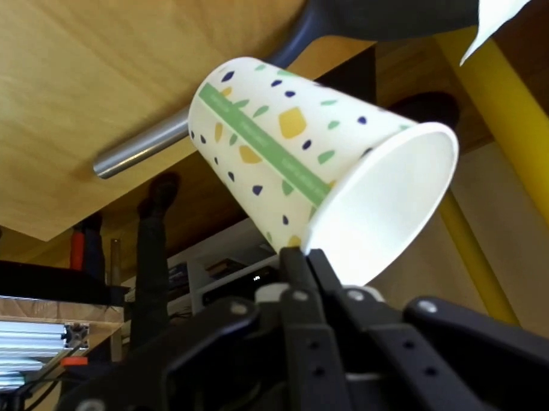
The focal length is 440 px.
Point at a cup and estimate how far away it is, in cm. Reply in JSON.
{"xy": [335, 172], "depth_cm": 15.1}
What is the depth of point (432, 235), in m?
1.70
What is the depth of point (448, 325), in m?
0.11
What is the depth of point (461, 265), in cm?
159.8
